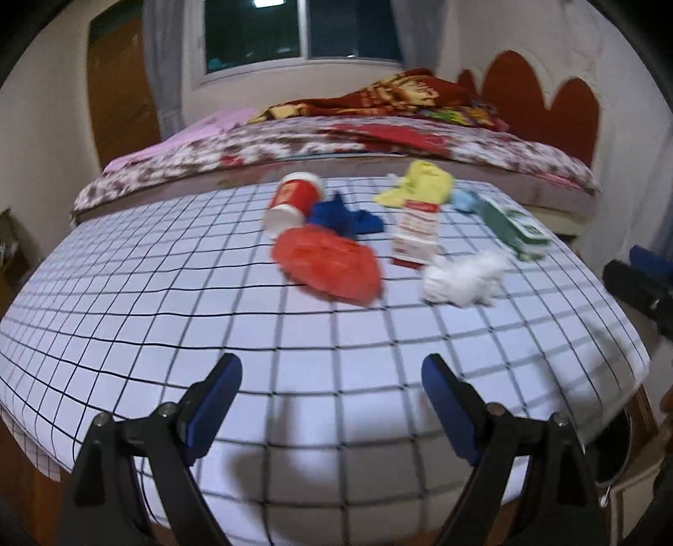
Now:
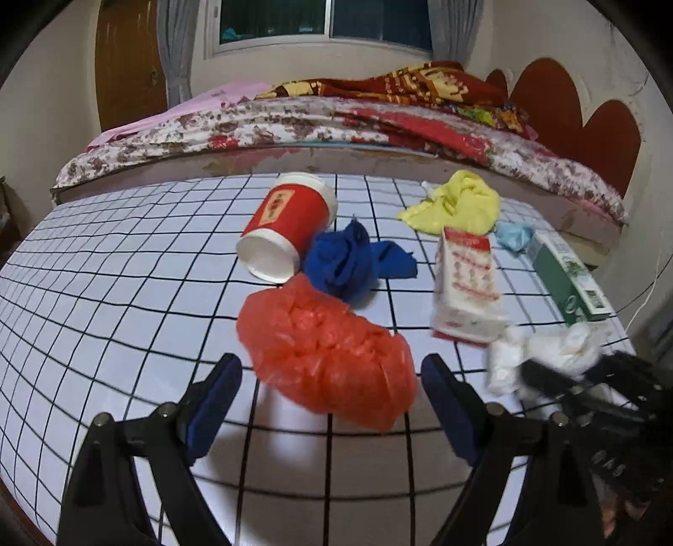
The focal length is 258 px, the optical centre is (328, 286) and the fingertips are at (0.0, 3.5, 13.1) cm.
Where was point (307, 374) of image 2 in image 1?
[315, 260]
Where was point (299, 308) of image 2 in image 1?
[308, 232]
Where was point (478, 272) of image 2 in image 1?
[424, 222]
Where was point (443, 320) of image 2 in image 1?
[395, 248]
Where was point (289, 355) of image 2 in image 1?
[305, 252]
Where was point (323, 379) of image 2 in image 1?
[324, 263]
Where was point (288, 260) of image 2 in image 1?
[298, 221]
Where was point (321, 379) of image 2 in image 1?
[323, 262]
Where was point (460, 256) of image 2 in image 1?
[412, 215]
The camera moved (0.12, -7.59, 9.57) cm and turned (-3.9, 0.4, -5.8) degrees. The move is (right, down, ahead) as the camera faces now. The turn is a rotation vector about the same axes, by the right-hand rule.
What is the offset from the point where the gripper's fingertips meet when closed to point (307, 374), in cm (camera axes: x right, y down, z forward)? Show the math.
Match in image 1: (315, 260)
Lens distortion: small
Corrected for the turn = (315, 260) rotated by (3.9, -0.4, 5.8) degrees = (317, 241)
Disparity in y = 241 - 374 = -133 px
Pixels from centre = 241 - 286 = -45 px
Depth = (focal length · move down - pixels from centre · move ahead) / disparity = (258 · (-7.59) - (-45) · 9.57) / (-133) = (-1958.22 - (-430.65)) / (-133) = -1527.57 / (-133) = 11.5 cm
Right of the camera ≈ -1.0 cm
Down from the camera ≈ 4.1 cm
Offset = (right, down, depth) - fingertips = (-1.0, 4.1, 11.5) - (0.0, 3.5, 13.1) = (-1.0, 0.6, -1.6) cm
Would the fingertips close on that exact spot? yes
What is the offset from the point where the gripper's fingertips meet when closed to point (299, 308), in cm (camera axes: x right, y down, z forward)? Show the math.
Match in image 1: (308, 232)
Lens distortion: small
Corrected for the turn = (308, 232) rotated by (3.9, -0.4, 5.8) degrees = (312, 211)
Disparity in y = 211 - 308 = -97 px
Pixels from centre = 211 - 286 = -75 px
Depth = (focal length · move down - pixels from centre · move ahead) / disparity = (258 · (-7.59) - (-75) · 9.57) / (-97) = (-1958.22 - (-717.75)) / (-97) = -1240.47 / (-97) = 12.8 cm
Right of the camera = (x - centre x) · depth / focal length = (299 - 328) · 12.8 / 258 = -1.4 cm
Down from the camera = (y - centre y) · depth / focal length = (308 - 286) · 12.8 / 258 = 1.1 cm
Offset = (right, down, depth) - fingertips = (-1.4, 1.1, 12.8) - (0.0, 3.5, 13.1) = (-1.4, -2.4, -0.3) cm
Would the fingertips close on that exact spot? no
